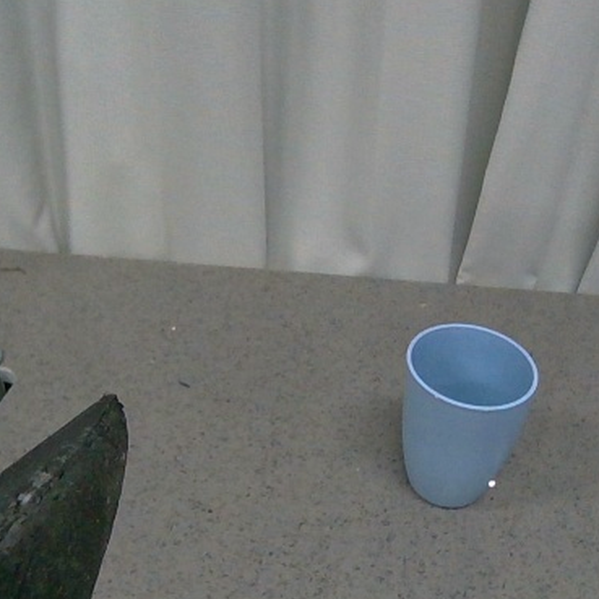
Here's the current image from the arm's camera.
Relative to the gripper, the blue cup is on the right.
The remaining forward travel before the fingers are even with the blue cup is 0.274 meters.
